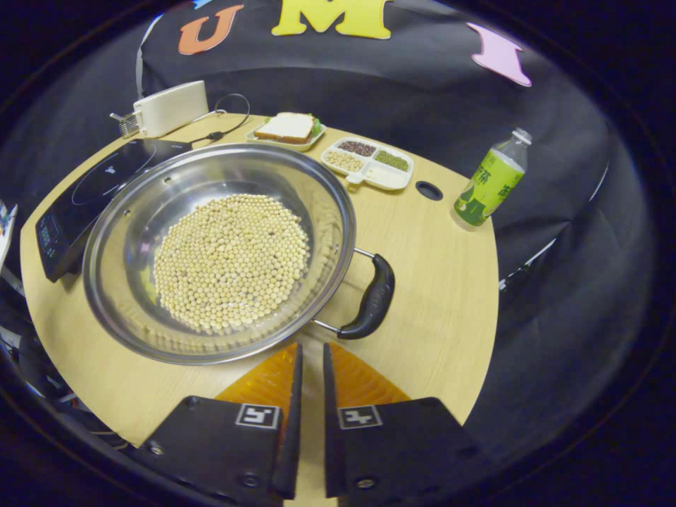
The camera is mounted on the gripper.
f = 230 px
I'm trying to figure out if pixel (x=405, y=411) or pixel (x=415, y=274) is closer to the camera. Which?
pixel (x=405, y=411)
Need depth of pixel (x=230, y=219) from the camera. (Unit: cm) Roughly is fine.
24 cm
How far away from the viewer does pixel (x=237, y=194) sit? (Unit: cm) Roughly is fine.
26 cm
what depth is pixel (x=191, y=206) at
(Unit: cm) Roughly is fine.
24 cm
